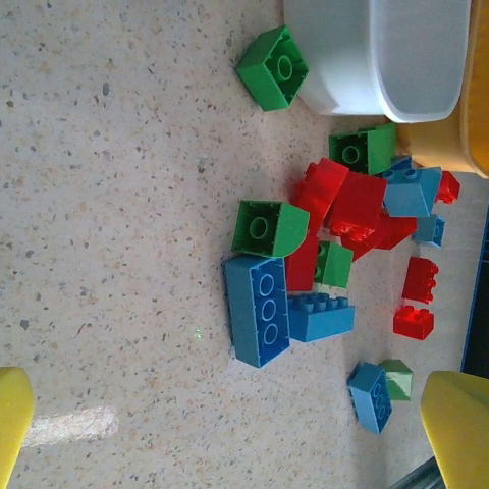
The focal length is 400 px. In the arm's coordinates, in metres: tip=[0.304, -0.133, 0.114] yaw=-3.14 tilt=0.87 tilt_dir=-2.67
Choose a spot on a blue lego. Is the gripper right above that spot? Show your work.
Blue lego: pixel (255, 279)
Going straight down, the gripper lands at: (46, 304)
Gap right in the picture ≈ 0.110 m
Gap up in the picture ≈ -0.003 m
Picture right, in the arm's axes = (cos(yaw), sin(yaw)) = (cos(-3.14), sin(-3.14)) = (-1.000, -0.002)
Picture up, in the arm's axes = (-sin(yaw), cos(yaw)) = (0.002, -1.000)
Move = gap right × picture right + gap up × picture up = 0.110 × (-1.000, -0.002) + (-0.003) × (0.002, -1.000) = (-0.110, 0.003) m
Target = tip + move = (0.304, -0.133) + (-0.110, 0.003) = (0.194, -0.130) m
Length of the move = √((-0.110)² + 0.003²) = 0.110 m
Lined up (within 0.02 m)? 0.110 ≥ 0.02, so no
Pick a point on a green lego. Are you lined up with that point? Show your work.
Green lego: pixel (273, 70)
Going straight down, the gripper lands at: (46, 304)
Gap right in the picture ≈ 0.120 m
Gap up in the picture ≈ 0.114 m
Picture right, in the arm's axes = (cos(yaw), sin(yaw)) = (cos(-3.14), sin(-3.14)) = (-1.000, -0.002)
Picture up, in the arm's axes = (-sin(yaw), cos(yaw)) = (0.002, -1.000)
Move = gap right × picture right + gap up × picture up = 0.120 × (-1.000, -0.002) + 0.114 × (0.002, -1.000) = (-0.120, -0.114) m
Target = tip + move = (0.304, -0.133) + (-0.120, -0.114) = (0.184, -0.247) m
Length of the move = √((-0.120)² + (-0.114)²) = 0.166 m
Lined up (within 0.02 m)? 0.166 ≥ 0.02, so no
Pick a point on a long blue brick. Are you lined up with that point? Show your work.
Long blue brick: pixel (368, 386)
Going straight down, the gripper lands at: (46, 304)
Gap right in the picture ≈ 0.270 m
Gap up in the picture ≈ -0.124 m
Picture right, in the arm's axes = (cos(yaw), sin(yaw)) = (cos(-3.14), sin(-3.14)) = (-1.000, -0.002)
Picture up, in the arm's axes = (-sin(yaw), cos(yaw)) = (0.002, -1.000)
Move = gap right × picture right + gap up × picture up = 0.270 × (-1.000, -0.002) + (-0.124) × (0.002, -1.000) = (-0.270, 0.123) m
Target = tip + move = (0.304, -0.133) + (-0.270, 0.123) = (0.034, -0.010) m
Length of the move = √((-0.270)² + 0.123²) = 0.297 m
Lined up (within 0.02 m)? 0.297 ≥ 0.02, so no
